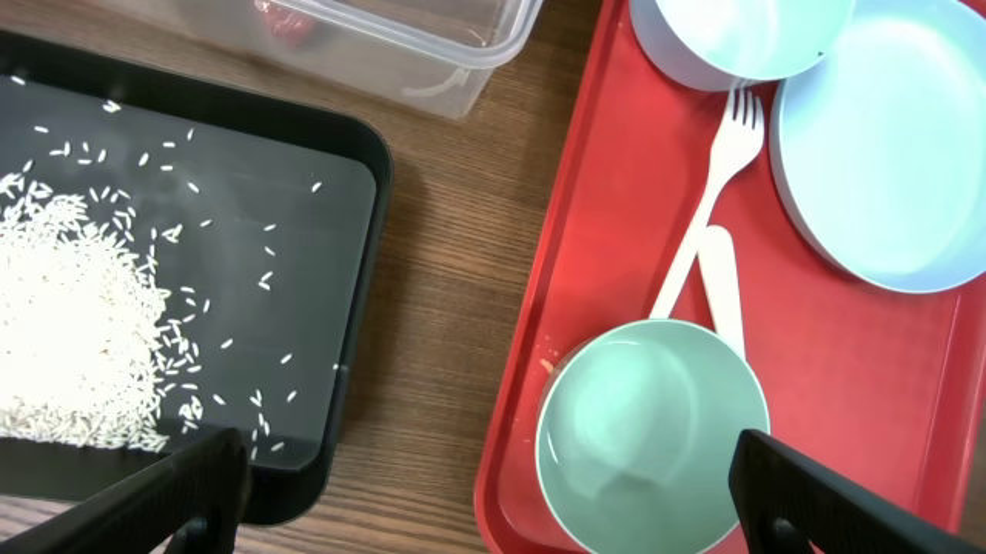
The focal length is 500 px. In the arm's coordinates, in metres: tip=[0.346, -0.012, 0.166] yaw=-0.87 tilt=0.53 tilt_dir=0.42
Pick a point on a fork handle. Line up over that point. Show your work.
Fork handle: at (689, 245)
Spot straight below the gripper: (439, 356)
Offset right in the picture ≈ 0.142 m
Offset up in the picture ≈ 0.063 m
Picture right, in the arm's axes = (cos(yaw), sin(yaw)) = (cos(-0.87), sin(-0.87)) = (0.645, -0.764)
Picture up, in the arm's axes = (-sin(yaw), cos(yaw)) = (0.764, 0.645)
Move = offset right * picture right + offset up * picture up = 0.142 * (0.645, -0.764) + 0.063 * (0.764, 0.645) = (0.140, -0.068) m
New position = tip + move = (0.346, -0.012) + (0.140, -0.068) = (0.486, -0.080) m
Length of the move = sqrt(0.140^2 + (-0.068)^2) = 0.156 m
Lined up already (within 0.02 m)? 0.156 >= 0.02, so no
